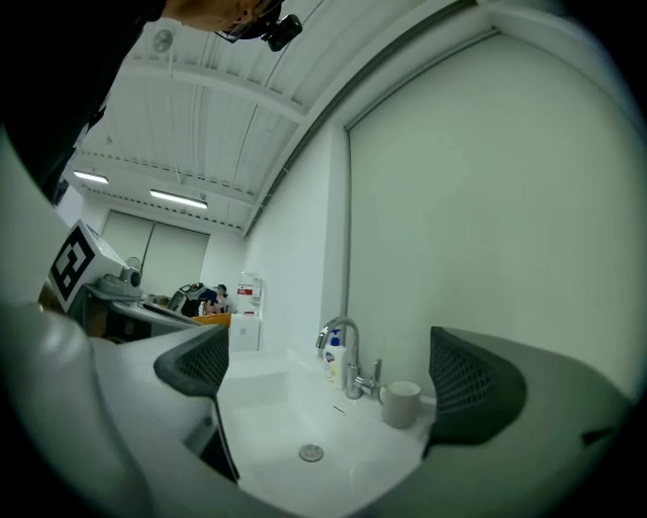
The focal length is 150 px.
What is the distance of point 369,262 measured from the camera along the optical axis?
0.703m

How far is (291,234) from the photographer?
115.7 cm

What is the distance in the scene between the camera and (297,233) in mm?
1069

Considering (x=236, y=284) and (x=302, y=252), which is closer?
(x=302, y=252)

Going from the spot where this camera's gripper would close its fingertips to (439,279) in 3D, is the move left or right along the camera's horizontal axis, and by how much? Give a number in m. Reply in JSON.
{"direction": "right", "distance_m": 0.393}

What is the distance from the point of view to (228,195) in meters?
2.367

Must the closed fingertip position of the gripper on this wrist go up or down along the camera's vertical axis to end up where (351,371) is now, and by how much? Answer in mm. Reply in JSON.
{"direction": "down", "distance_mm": 290}

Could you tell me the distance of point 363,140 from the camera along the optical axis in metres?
0.939

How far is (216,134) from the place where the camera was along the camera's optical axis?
53.59 inches

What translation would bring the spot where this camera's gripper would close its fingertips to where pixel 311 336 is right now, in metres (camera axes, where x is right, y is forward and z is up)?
(-0.051, 0.564, -0.332)

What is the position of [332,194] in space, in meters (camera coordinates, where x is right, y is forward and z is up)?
(0.046, 0.848, 0.349)

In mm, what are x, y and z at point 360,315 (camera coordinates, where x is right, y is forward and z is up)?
(169, 673, -281)

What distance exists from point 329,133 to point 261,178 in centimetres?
158.8

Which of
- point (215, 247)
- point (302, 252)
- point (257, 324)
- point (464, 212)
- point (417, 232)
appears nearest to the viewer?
point (464, 212)

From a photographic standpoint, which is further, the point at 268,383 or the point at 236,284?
the point at 236,284

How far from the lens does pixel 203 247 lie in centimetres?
341.5

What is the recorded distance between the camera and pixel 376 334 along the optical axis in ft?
1.896

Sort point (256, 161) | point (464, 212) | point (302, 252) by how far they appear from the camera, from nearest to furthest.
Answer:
1. point (464, 212)
2. point (302, 252)
3. point (256, 161)

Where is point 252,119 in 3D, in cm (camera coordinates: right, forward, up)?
(-80.2, 127.6, 150.8)

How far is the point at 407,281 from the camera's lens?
0.530 m

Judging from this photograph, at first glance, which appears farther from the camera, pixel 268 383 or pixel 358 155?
pixel 358 155

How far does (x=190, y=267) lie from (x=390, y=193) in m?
4.500

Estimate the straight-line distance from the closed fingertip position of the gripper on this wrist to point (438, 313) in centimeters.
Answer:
50.8

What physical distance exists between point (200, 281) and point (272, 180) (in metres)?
3.168

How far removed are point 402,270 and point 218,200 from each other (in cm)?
355.2

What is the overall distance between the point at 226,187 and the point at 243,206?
676 millimetres

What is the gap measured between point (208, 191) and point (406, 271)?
307.4cm
